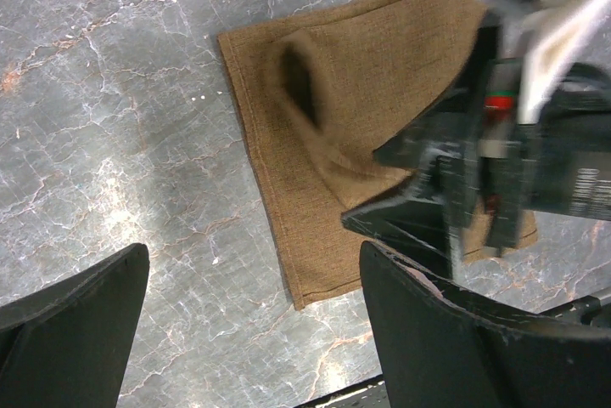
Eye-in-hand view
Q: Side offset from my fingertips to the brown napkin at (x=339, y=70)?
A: Maybe 7.1 centimeters to the right.
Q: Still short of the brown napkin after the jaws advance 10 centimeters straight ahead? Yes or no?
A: yes
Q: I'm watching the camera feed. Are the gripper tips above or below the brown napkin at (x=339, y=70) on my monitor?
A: In the image, the gripper tips are below the brown napkin at (x=339, y=70).
